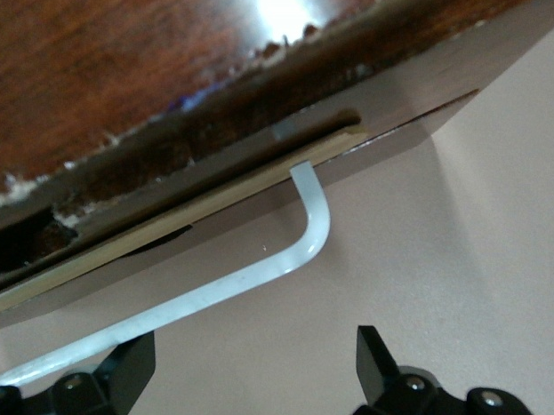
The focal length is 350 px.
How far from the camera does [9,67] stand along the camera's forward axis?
6.6 centimetres

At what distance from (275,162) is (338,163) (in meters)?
0.081

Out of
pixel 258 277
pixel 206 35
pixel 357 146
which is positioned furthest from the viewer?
pixel 357 146

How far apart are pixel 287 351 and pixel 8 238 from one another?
223 millimetres

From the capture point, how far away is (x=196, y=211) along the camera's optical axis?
0.124 m

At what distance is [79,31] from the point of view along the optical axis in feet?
0.209

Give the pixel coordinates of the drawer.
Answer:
(409, 103)

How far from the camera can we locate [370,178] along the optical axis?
26.2 centimetres

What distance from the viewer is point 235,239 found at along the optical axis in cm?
27.5

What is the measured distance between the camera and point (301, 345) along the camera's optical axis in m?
0.263

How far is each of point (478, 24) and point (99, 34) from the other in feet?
0.239

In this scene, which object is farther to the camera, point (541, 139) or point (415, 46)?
point (541, 139)

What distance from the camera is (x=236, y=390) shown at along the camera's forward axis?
0.883 ft

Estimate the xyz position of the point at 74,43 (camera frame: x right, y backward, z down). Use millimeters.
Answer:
(-38, -64, -30)

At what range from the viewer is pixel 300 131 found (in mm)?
90

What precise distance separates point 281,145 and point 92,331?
0.924ft

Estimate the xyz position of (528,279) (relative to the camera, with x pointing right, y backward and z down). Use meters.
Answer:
(0.178, -0.240, 0.051)

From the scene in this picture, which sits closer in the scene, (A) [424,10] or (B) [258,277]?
(A) [424,10]
